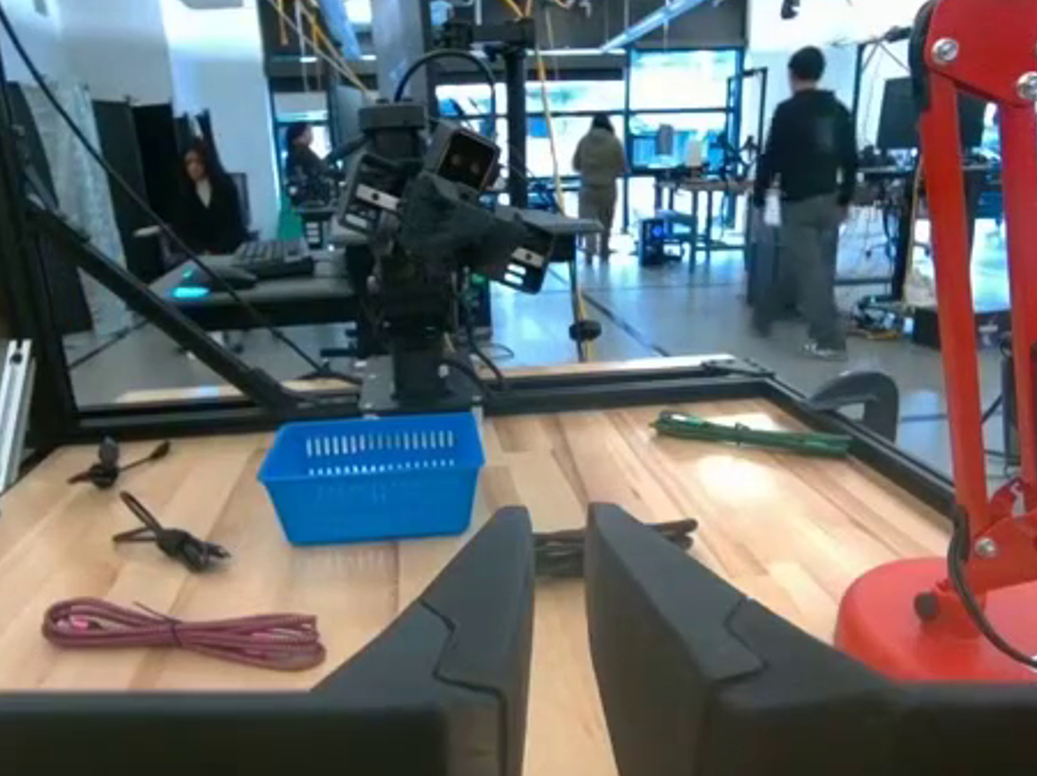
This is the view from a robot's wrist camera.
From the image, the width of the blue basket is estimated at 14 centimetres.
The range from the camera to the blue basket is 50 centimetres.
